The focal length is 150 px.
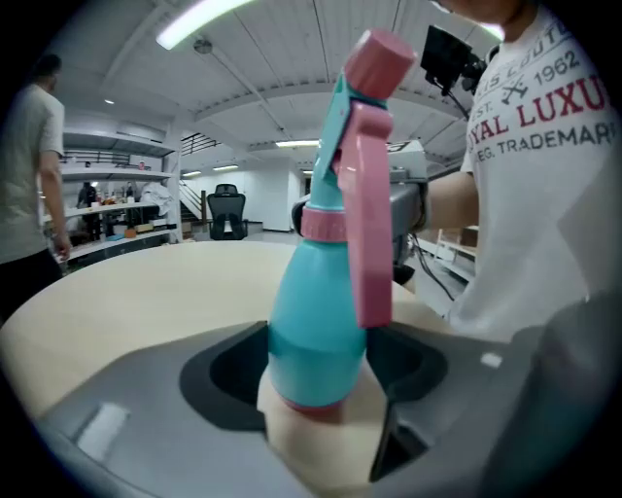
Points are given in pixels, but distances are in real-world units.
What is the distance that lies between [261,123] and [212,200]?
7.547 feet

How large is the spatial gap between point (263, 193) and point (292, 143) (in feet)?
8.593

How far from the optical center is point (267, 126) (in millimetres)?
2669

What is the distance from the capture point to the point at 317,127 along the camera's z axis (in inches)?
107.61

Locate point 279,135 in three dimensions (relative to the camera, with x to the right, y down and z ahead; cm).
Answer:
(-88.0, -288.2, 311.0)

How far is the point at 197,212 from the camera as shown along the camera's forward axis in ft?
15.928

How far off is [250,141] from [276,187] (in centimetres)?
179.8

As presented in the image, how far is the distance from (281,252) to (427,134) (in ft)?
12.661

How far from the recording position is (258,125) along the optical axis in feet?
8.503

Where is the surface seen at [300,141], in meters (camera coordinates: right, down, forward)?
(-0.285, -2.291, 2.690)

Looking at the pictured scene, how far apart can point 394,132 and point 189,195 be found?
720.2 cm

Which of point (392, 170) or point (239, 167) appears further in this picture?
point (239, 167)

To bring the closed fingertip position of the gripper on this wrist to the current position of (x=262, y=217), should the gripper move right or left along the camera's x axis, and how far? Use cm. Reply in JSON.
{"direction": "left", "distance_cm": 196.2}

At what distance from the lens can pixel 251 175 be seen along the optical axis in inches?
189.31

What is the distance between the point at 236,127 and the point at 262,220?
3282mm

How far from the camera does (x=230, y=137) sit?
2894 mm

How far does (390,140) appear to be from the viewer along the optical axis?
9.297ft

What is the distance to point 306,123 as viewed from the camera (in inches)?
100.28

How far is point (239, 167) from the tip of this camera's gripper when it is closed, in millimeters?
6226

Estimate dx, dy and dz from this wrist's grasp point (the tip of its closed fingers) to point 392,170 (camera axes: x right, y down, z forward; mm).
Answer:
(76, -139, 27)

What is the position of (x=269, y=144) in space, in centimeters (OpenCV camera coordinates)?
(-125.8, -297.1, 352.9)

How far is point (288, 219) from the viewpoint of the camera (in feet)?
17.430

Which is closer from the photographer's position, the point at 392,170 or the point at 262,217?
the point at 392,170
